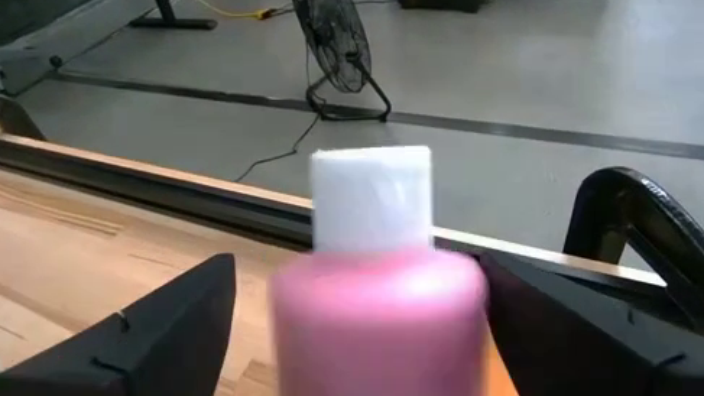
Could you estimate how far the point at column 311, row 376 is from the camera? No need to be exact. 9 cm
Could you estimate how far the pink bottle at column 378, row 305 is from the camera? No need to be exact. 8 cm
Could you estimate how far the point at column 574, row 93 is from the camera? No need to be exact. 182 cm
Could you estimate how far the point at column 434, row 71 is from the camera? No need to be exact. 210 cm
Could you estimate how far the point at column 654, row 13 is from the camera? No need to be exact. 220 cm
Could you estimate how far the point at column 138, row 239 is from the camera? No need to be exact. 31 cm
